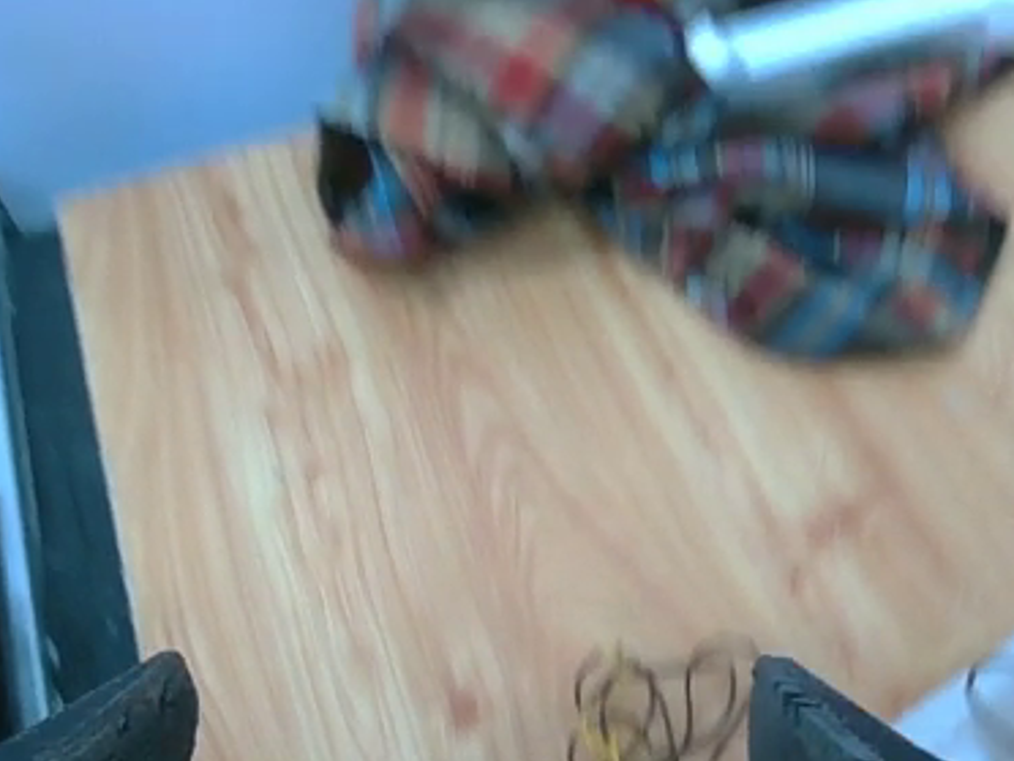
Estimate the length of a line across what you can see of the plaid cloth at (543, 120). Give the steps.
Physical size ≈ 27.3 cm
Edge pixels: (325, 120), (936, 120)
Size in the image = 936 − 325 = 611 px
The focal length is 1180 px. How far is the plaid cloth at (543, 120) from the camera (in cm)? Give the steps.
Distance = focal length × physical size / size in the image = 1180 × 27.3 / 611 = 52.7 cm
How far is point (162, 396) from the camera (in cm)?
53.8
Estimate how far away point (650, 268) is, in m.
0.553
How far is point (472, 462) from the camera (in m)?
0.507
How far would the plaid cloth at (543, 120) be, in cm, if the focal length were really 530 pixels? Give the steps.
Distance = focal length × physical size / size in the image = 530 × 27.3 / 611 = 23.7 cm
